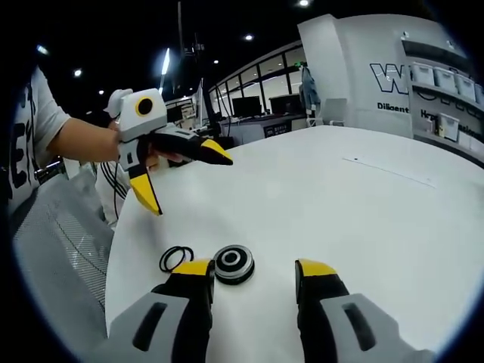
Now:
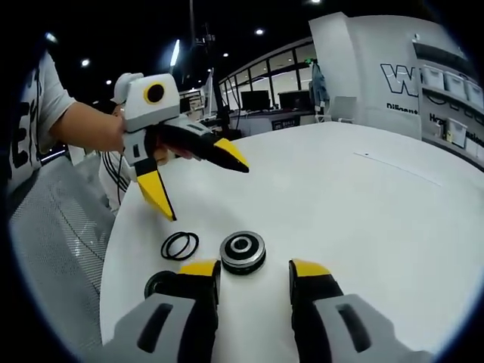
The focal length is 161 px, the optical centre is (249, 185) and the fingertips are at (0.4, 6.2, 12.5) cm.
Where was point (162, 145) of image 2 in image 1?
[154, 152]
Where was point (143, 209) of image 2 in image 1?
[140, 221]
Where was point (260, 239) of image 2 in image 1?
[248, 252]
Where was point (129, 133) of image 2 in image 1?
[124, 143]
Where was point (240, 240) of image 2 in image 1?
[230, 254]
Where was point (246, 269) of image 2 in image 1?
[236, 280]
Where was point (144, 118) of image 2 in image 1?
[137, 129]
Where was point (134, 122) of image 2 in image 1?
[128, 133]
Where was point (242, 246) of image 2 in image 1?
[232, 260]
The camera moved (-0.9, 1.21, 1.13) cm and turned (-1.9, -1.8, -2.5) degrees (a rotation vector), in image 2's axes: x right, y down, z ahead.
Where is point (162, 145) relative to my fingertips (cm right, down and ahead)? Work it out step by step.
Same point in image 1: (154, 152)
Lens distortion: too large to triangulate
Depth: about 20.7 cm
Right of the camera: about -12.7 cm
Down from the camera: about -5.9 cm
Offset = (right, down, depth) - fingertips = (-12.7, -5.9, 20.7) - (0.4, 6.2, 12.5) = (-13.1, -12.1, 8.2) cm
If I closed now, would that point be between the fingertips? no
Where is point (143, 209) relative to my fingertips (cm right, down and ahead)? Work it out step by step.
Same point in image 1: (140, 221)
Lens distortion: too large to triangulate
Depth: about 26.3 cm
Right of the camera: about -20.7 cm
Down from the camera: about 4.6 cm
Offset = (right, down, depth) - fingertips = (-20.7, 4.6, 26.3) - (0.4, 6.2, 12.5) = (-21.1, -1.6, 13.8) cm
If I closed now, would that point be between the fingertips? no
